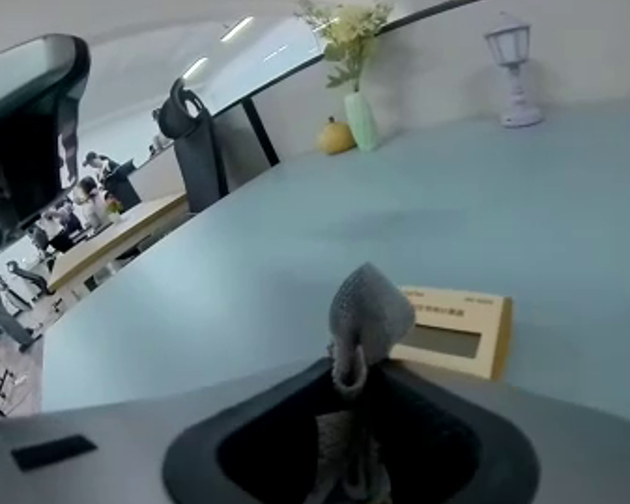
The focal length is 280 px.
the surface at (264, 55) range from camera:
436.6 cm
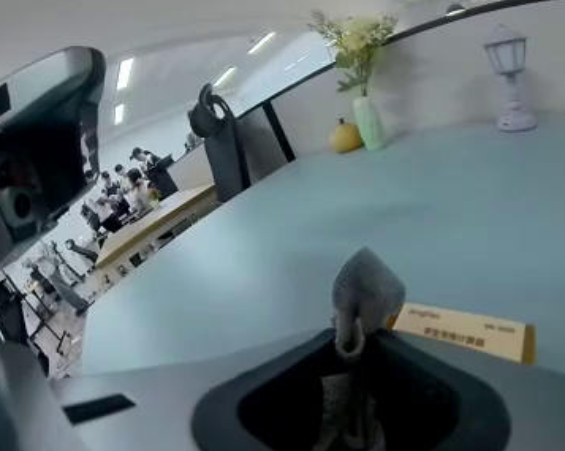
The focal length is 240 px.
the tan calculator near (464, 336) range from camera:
9.0 cm
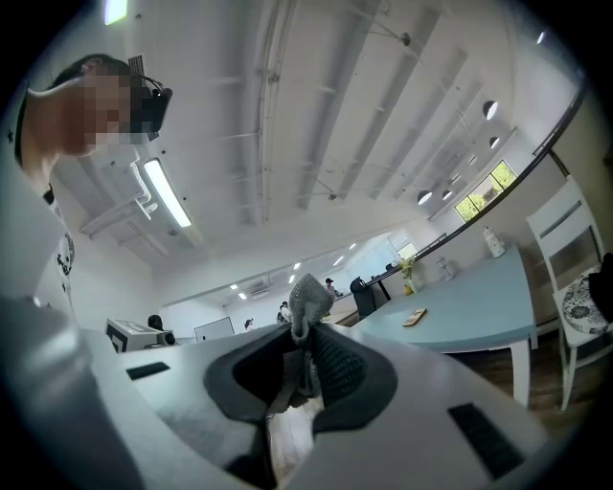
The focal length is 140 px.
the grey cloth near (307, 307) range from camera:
9.9 cm
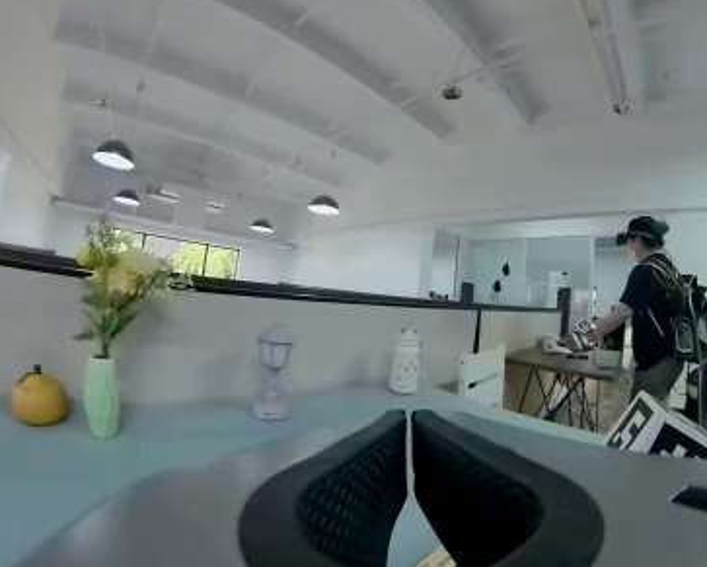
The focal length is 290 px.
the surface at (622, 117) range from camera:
230.2 cm
